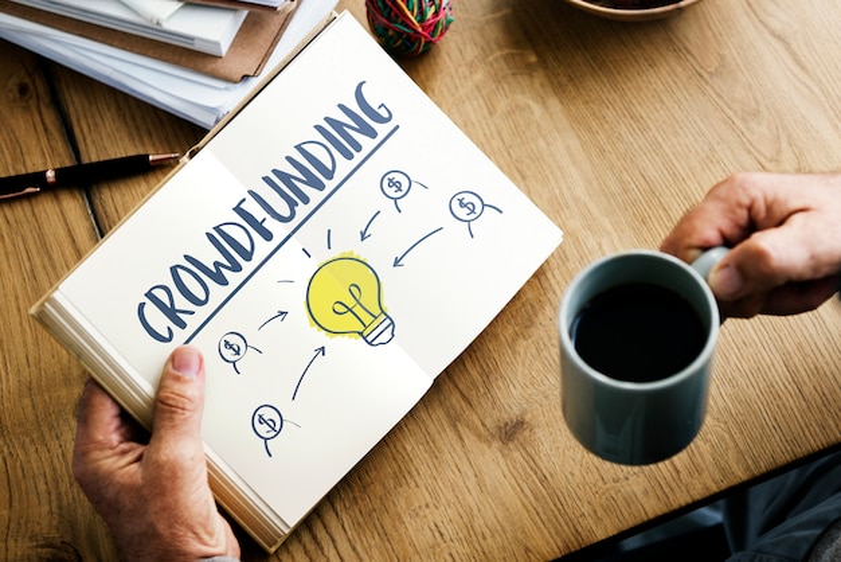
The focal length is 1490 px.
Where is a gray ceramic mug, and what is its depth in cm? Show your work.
Pixel: (632, 360)
Endpoints: (621, 463), (650, 253)
Apparent span = √((650 - 621)² + (463 - 253)²) = 212 px
Actual span ≈ 11.5 cm
Distance = focal length · actual span / apparent span = 1490 · 11.5 / 212 = 80.8 cm
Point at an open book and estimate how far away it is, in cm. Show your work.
Pixel: (306, 272)
Endpoints: (149, 421), (452, 123)
Apparent span = √((452 - 149)² + (421 - 123)²) = 425 px
Actual span ≈ 26.9 cm
Distance = focal length · actual span / apparent span = 1490 · 26.9 / 425 = 94.3 cm
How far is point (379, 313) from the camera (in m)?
0.950
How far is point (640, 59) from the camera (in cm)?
106.1
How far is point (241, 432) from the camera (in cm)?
92.4
